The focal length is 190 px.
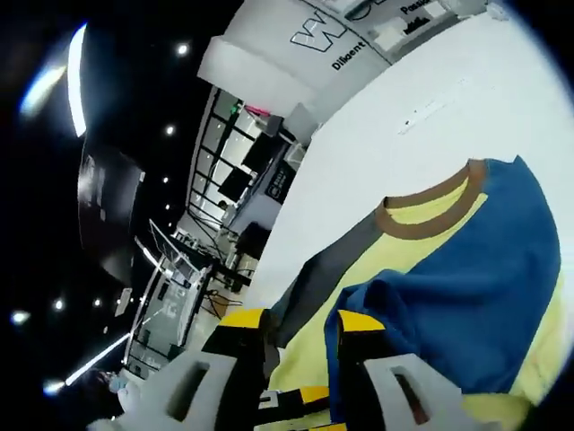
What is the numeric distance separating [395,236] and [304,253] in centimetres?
19.3

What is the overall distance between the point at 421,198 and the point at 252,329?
201mm

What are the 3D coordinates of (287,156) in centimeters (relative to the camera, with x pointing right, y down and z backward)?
(-13.9, -83.4, -221.0)

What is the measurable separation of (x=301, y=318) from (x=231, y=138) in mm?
4027

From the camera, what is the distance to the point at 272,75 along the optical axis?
1772 mm

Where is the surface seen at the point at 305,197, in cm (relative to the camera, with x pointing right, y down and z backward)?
(1.8, -7.6, -51.2)

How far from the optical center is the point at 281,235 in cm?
50.7

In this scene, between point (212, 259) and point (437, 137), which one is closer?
point (437, 137)

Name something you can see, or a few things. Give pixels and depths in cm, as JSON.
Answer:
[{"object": "brown collar", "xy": [430, 211], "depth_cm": 15.7}]

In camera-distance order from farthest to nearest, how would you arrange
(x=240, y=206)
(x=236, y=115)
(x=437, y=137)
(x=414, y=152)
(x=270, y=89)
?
(x=236, y=115) > (x=240, y=206) > (x=270, y=89) > (x=414, y=152) > (x=437, y=137)

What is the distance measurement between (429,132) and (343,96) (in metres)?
0.811

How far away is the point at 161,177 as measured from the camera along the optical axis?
338.7cm

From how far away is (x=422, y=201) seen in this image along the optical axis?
0.173 m

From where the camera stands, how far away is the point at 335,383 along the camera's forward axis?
0.129 meters

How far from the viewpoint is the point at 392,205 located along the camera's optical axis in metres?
0.212

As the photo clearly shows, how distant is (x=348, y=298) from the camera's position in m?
0.173

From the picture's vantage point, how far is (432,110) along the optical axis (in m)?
0.217

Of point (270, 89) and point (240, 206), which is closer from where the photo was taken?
point (270, 89)
